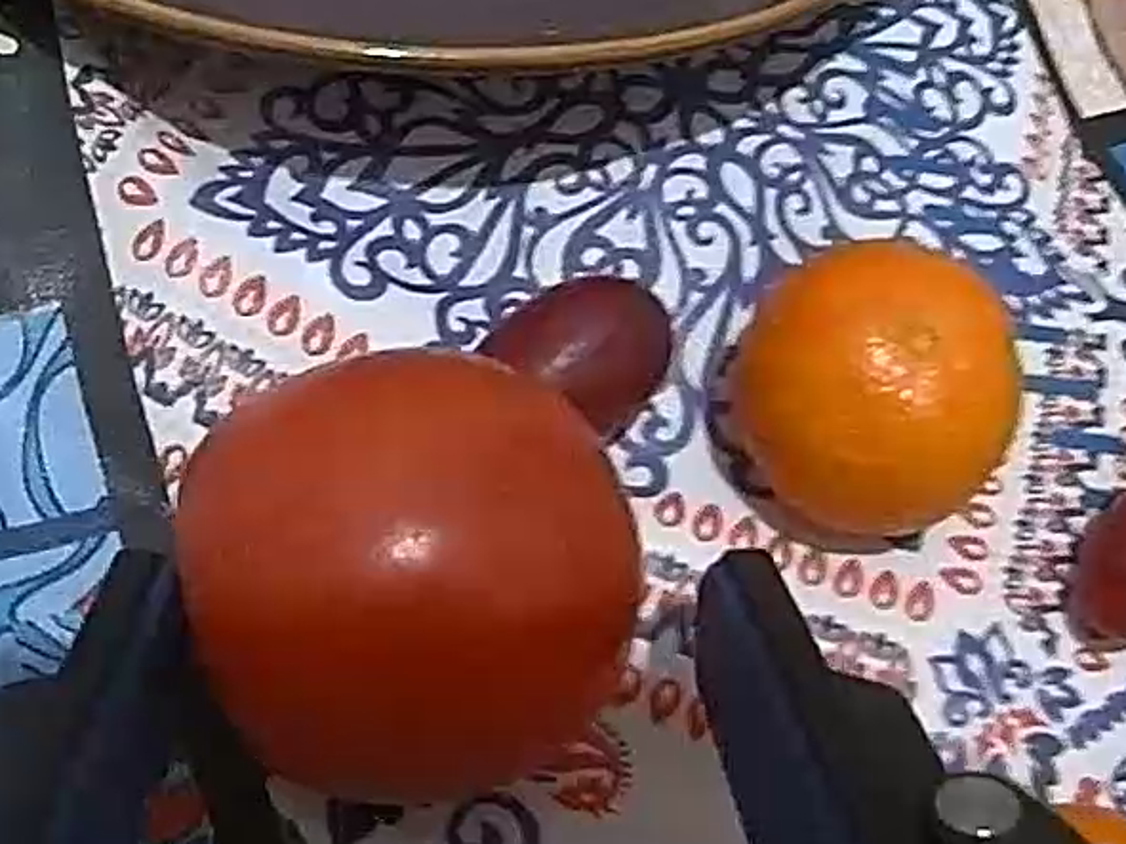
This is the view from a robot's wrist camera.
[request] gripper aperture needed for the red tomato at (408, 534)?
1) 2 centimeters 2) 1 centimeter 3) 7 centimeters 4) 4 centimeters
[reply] 4) 4 centimeters
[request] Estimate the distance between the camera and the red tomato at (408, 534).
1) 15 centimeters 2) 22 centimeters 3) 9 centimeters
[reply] 3) 9 centimeters
